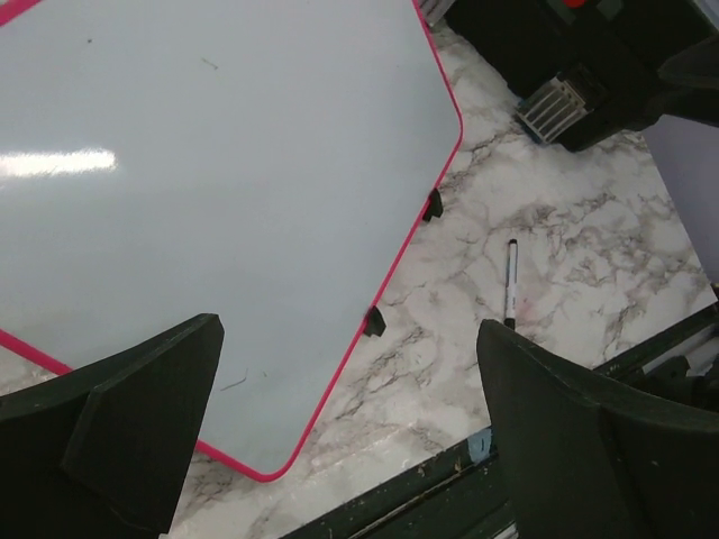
1. Report the depth value at the spot at column 409, row 321. [m]
0.440 metres.
2. If I'm looking through this camera, how far away is the spot at column 555, row 245? [m]
0.569 metres.
3. depth from camera for the spot at column 509, row 56
[m]
0.582 metres.
